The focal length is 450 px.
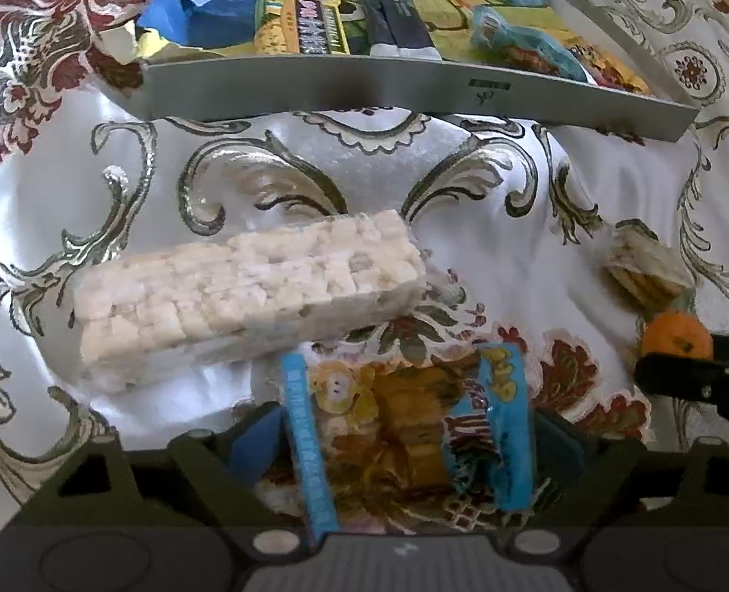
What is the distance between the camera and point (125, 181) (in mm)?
153

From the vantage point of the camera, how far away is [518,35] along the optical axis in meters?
0.216

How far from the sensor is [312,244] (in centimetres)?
15.8

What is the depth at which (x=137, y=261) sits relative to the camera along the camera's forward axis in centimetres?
13.4

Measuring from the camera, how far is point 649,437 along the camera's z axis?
0.144 metres

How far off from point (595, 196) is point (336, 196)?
151mm

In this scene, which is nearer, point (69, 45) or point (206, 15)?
point (69, 45)

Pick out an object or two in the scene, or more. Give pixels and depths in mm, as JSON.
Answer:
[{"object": "shallow grey rectangular tray", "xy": [404, 93], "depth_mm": 195}]

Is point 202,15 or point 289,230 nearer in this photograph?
point 289,230

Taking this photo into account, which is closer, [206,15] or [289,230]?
[289,230]

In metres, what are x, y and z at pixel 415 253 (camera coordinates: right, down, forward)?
(0.019, -0.016, 0.167)

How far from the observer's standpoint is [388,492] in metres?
0.129

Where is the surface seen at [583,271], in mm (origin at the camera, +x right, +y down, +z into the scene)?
(115, -14, 215)

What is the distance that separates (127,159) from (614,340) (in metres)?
0.228

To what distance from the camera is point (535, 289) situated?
20.4 cm

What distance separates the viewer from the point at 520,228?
208 millimetres

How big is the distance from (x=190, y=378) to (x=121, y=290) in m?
0.038

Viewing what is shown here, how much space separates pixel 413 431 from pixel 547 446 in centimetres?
4.3
